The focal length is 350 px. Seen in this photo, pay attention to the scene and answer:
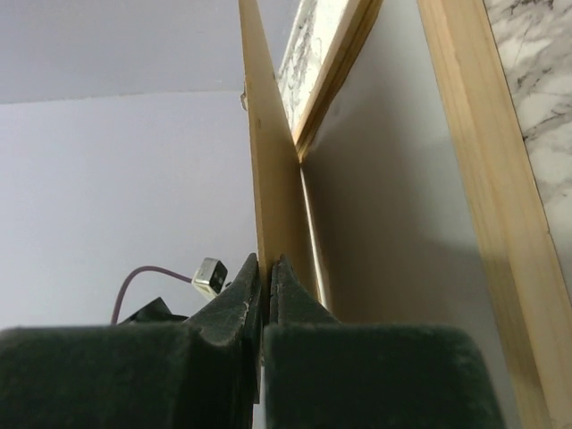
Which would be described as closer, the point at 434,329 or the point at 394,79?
the point at 434,329

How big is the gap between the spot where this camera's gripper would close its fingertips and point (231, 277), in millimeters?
573

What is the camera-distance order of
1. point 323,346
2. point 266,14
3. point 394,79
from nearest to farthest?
point 323,346, point 394,79, point 266,14

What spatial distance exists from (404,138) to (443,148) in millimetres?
39

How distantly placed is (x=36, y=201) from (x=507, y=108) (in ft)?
2.462

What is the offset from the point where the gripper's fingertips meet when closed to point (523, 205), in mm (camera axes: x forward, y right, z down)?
(-14, 97, -24)

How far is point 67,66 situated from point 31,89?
0.397 feet

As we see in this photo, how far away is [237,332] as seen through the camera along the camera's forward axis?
0.069 m

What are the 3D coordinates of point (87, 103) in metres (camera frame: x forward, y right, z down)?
(0.663, -0.386, -0.218)

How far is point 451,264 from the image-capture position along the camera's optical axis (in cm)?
18.1

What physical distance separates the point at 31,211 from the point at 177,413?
76.6 centimetres

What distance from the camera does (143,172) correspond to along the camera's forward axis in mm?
679

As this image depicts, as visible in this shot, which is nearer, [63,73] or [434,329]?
[434,329]

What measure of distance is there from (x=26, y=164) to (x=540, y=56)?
775mm

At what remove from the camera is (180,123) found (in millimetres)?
694

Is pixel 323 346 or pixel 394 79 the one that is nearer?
pixel 323 346

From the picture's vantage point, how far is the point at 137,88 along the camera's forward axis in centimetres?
65.4

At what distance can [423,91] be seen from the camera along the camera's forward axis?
0.632 ft

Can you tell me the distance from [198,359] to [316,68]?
39.2 centimetres

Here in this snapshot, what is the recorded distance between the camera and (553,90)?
12.3cm

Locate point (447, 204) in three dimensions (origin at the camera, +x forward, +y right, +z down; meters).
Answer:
(0.180, 0.082, -0.007)

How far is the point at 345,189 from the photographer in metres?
0.313

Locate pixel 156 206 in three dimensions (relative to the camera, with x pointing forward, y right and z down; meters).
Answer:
(0.682, -0.258, -0.020)

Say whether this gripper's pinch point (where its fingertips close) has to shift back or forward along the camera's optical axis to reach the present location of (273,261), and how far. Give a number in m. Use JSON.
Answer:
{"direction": "back", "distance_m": 0.019}

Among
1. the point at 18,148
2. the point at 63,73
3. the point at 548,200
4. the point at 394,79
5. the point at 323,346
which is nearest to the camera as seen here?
the point at 323,346

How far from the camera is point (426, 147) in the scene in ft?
0.635

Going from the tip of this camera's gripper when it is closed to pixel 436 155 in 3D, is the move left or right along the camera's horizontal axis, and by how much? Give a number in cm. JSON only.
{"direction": "right", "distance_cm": 8.4}
